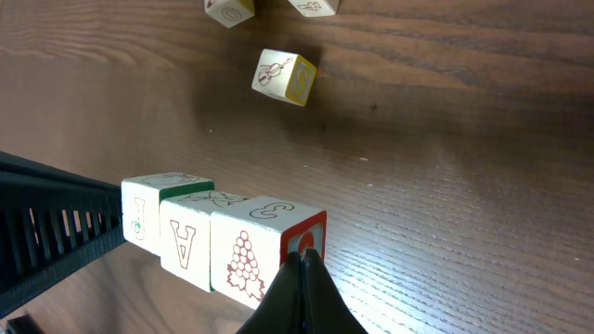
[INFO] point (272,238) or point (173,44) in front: Point (272,238).
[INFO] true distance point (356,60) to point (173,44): 20.5cm.
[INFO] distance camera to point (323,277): 7.5cm.
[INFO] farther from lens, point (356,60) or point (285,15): Point (285,15).
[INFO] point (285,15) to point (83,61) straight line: 32.7cm.
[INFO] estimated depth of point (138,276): 31.1cm.
